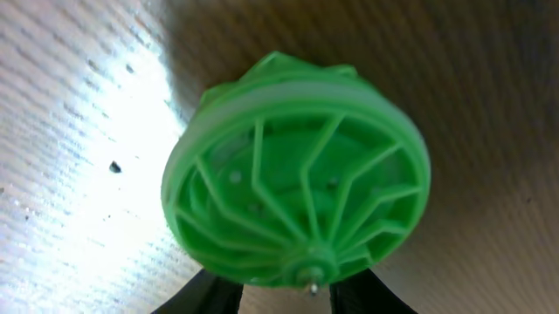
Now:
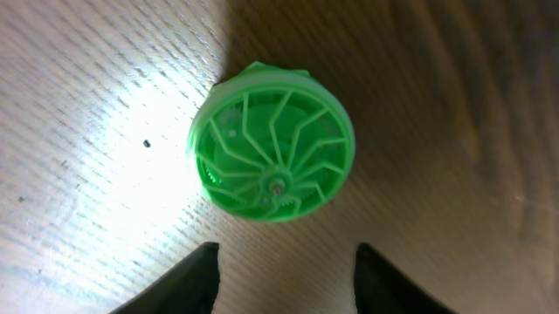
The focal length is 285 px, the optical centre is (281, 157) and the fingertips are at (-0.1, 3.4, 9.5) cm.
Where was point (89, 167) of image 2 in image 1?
[38, 196]
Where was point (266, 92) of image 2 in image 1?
[297, 115]
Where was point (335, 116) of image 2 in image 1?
[411, 154]
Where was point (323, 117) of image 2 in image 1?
[391, 156]
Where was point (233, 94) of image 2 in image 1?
[238, 118]
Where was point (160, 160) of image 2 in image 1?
[134, 191]
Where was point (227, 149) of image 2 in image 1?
[226, 209]
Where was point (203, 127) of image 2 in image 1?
[186, 173]
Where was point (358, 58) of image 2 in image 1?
[434, 47]
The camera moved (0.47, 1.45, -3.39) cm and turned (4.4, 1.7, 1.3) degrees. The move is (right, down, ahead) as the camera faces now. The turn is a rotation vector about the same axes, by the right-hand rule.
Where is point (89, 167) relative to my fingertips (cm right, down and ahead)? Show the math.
Match in image 1: (38, 196)
Lens distortion: small
Corrected for the turn = (38, 196) rotated by (-4.4, -1.7, -1.3) degrees = (21, 226)
Disparity in x = 21 - 89 = -68 px
Pixels from centre = 21 - 281 = -260 px
Depth = (focal length * move right - pixels from centre * move ahead) / disparity = (285 * 0.47 - (-260) * (-3.39)) / (-68) = (133.95 - 881.4) / (-68) = -747.45 / (-68) = 11.0 cm
Right of the camera = (x - centre x) * depth / focal length = (89 - 281) * 11.0 / 285 = -7.4 cm
Down from the camera = (y - centre y) * depth / focal length = (167 - 157) * 11.0 / 285 = 0.4 cm
Offset = (right, down, depth) - fingertips = (-7.4, 0.4, 11.0) - (-0.1, 3.4, 9.5) = (-7.3, -3.0, 1.5) cm
Between the fingers? no
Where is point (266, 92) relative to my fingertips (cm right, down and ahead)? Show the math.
Match in image 1: (297, 115)
Lens distortion: small
Corrected for the turn = (297, 115) rotated by (-4.4, -1.7, -1.3) degrees = (288, 137)
Disparity in y = 137 - 92 = 45 px
Pixels from centre = 137 - 157 = -20 px
Depth = (focal length * move down - pixels from centre * move ahead) / disparity = (285 * 1.45 - (-20) * (-3.39)) / 45 = (413.25 - 67.8) / 45 = 345.45 / 45 = 7.7 cm
Right of the camera = (x - centre x) * depth / focal length = (266 - 281) * 7.7 / 285 = -0.4 cm
Down from the camera = (y - centre y) * depth / focal length = (92 - 157) * 7.7 / 285 = -1.8 cm
Offset = (right, down, depth) - fingertips = (-0.4, -1.8, 7.7) - (-0.1, 3.4, 9.5) = (-0.3, -5.2, -1.8) cm
Between the fingers? no
